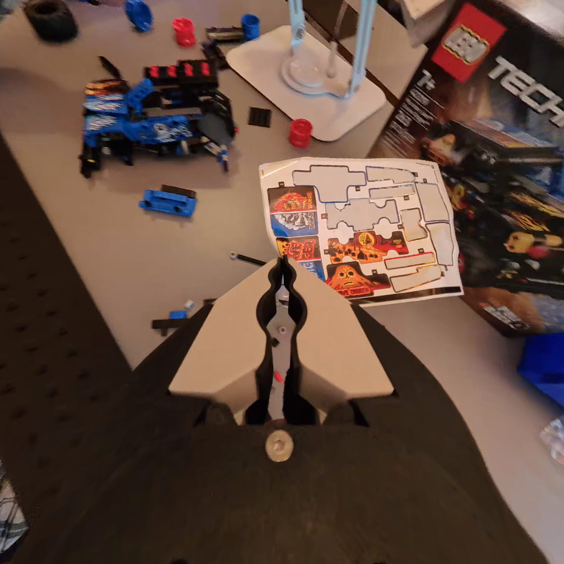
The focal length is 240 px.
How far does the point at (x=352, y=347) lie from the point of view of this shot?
76 mm
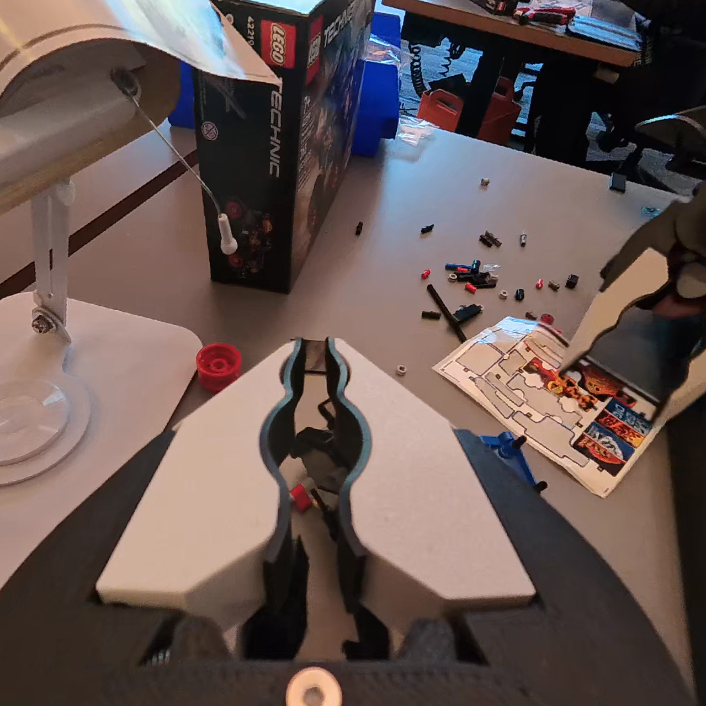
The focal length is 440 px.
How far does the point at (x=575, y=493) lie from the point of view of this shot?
300 mm
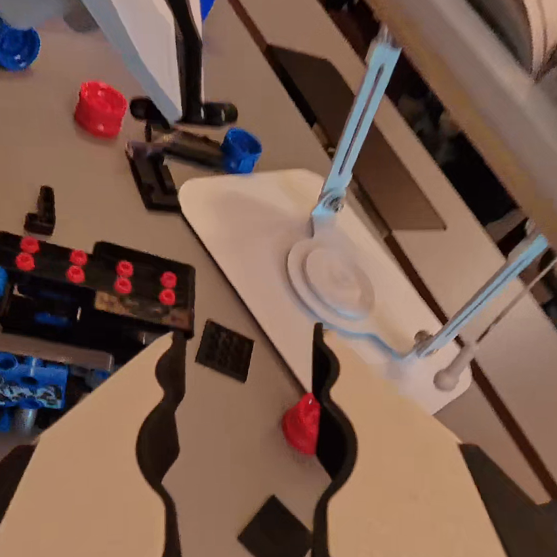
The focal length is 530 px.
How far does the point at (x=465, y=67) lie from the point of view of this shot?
262 mm
